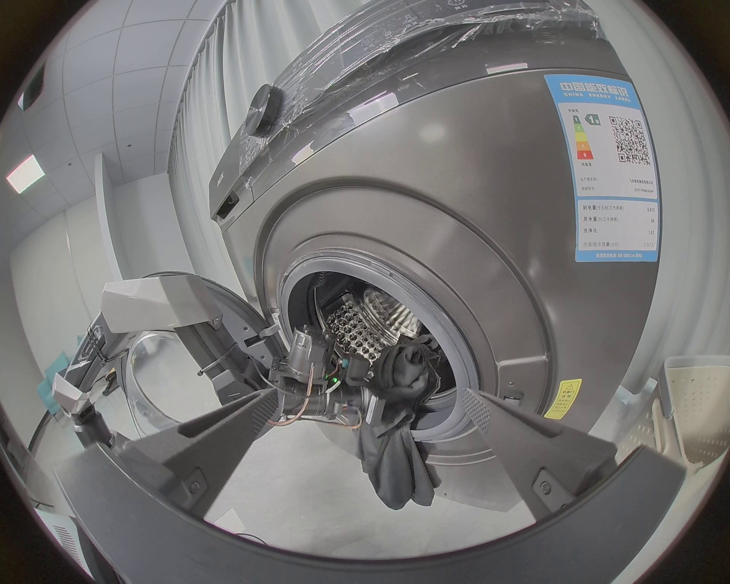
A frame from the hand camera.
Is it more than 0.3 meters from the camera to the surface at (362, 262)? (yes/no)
no
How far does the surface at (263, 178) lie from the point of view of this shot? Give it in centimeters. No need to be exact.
approx. 20 centimeters
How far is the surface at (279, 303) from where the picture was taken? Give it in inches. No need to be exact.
approx. 12 inches
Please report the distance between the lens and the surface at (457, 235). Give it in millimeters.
approx. 123 millimeters
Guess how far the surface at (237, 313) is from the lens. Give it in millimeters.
approx. 316 millimeters
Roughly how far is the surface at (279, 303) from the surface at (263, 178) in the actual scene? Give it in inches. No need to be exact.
approx. 8 inches
